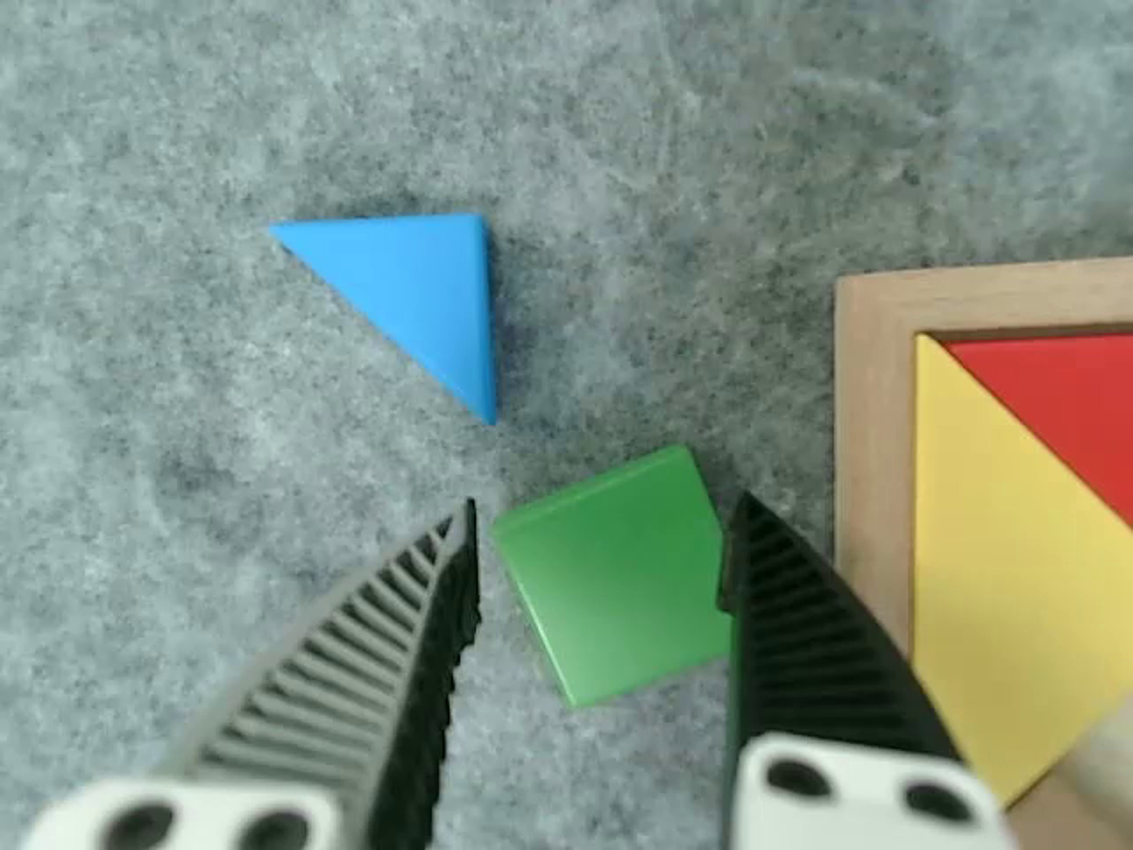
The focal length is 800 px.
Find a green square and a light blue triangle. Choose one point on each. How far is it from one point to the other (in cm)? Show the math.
Green square: at (616, 597), depth ≈ 12.4 cm
Light blue triangle: at (411, 301), depth ≈ 11.7 cm
Difference across the image ≈ 5.4 cm
Depth difference = 12.4 - 11.7 = 0.7 cm
Straight-line distance = √(difference across the image² + depth difference²) = √(5.4² + 0.7²) = 5.4 cm
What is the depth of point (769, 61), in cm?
11.5
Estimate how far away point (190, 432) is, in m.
0.132
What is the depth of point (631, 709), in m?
0.140
